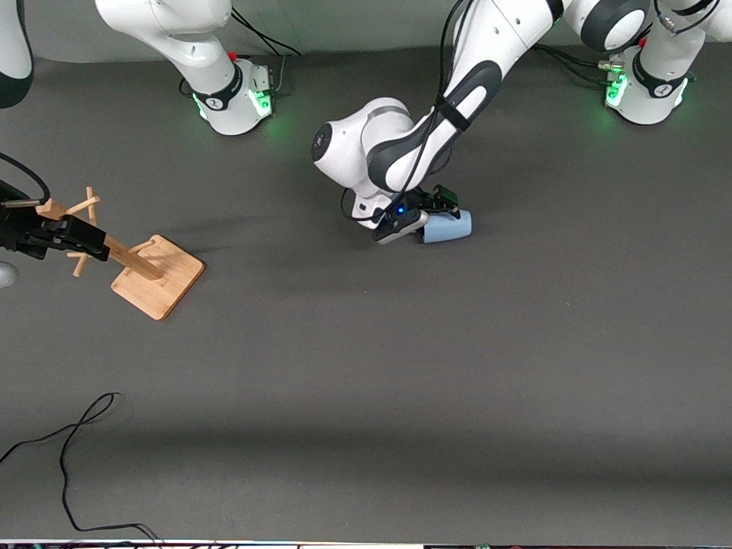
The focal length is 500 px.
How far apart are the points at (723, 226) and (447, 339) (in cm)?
67.4
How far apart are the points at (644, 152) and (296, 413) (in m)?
0.996
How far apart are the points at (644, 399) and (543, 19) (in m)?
0.733
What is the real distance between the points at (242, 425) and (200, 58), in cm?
77.5
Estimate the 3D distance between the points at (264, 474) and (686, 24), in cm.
123.6
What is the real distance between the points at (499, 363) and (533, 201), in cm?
39.1
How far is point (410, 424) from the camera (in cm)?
100.3
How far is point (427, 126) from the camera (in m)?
0.742
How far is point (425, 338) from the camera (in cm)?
106.7
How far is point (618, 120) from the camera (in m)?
1.230
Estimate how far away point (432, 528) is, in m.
0.936
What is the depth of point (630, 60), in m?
1.181
